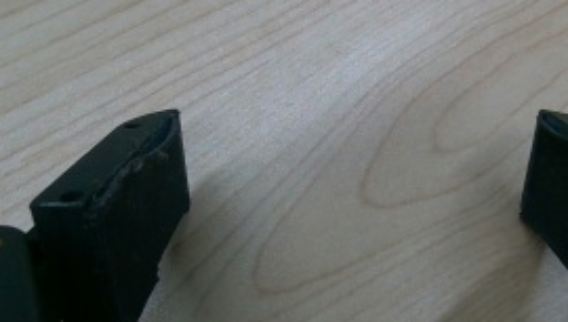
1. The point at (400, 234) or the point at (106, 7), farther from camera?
The point at (106, 7), I'd say.
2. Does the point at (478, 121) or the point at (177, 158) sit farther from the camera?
The point at (478, 121), I'd say.
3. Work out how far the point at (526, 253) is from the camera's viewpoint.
Estimated at 9.4 centimetres.
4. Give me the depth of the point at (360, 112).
It's roughly 11.0 centimetres from the lens.
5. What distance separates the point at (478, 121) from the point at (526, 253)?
Roughly 3.3 centimetres in a straight line.
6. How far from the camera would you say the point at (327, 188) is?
10.3 centimetres, roughly.
